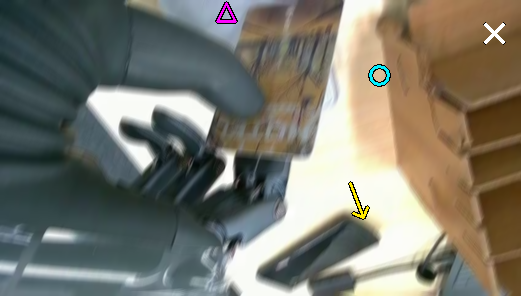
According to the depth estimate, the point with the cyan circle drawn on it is 23.8cm from the camera.
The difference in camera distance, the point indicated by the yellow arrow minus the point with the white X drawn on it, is 18.2cm.
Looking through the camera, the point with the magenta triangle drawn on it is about 18.8cm away.
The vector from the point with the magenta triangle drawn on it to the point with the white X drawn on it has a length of 19.5cm.
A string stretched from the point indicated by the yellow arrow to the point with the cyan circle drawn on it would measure 21.5cm.
